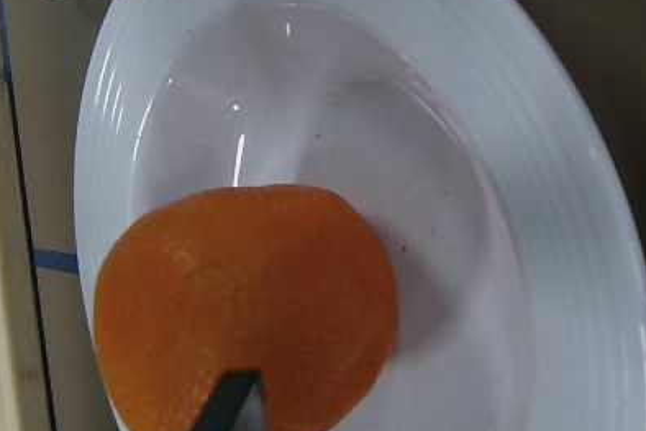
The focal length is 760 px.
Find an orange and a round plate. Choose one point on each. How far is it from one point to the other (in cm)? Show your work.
Orange: pixel (245, 313), depth ≈ 16.9 cm
Round plate: pixel (563, 208), depth ≈ 14.9 cm
Offset in the image plane ≈ 7.2 cm
Depth offset = 16.9 − 14.9 = 2.0 cm
Total distance = √(offset in the image plane² + depth offset²) = √(7.2² + 2.0²) = 7.5 cm
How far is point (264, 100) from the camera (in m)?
0.23
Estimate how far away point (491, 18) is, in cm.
15.2
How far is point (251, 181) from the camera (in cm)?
24.9
